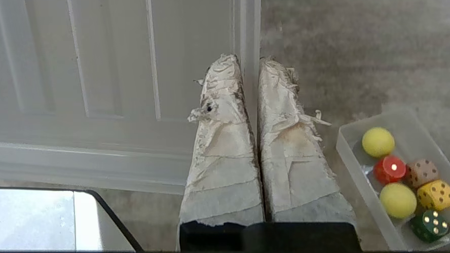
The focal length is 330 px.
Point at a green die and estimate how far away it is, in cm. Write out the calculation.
Pixel: (429, 226)
Opposite edges: (414, 234), (444, 219)
Span in pixels = √((444 − 414)² + (234 − 219)²) = 34 px
Real span ≈ 6.1 cm
Distance from the camera = focal length × real span / span in pixels = 330 × 6.1 / 34 = 59.2 cm
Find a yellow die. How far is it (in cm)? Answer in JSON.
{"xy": [437, 195], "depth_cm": 63.3}
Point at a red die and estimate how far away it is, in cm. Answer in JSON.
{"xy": [389, 170], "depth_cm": 66.6}
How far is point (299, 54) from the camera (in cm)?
91.4
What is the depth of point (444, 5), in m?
1.005
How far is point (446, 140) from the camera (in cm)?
75.6
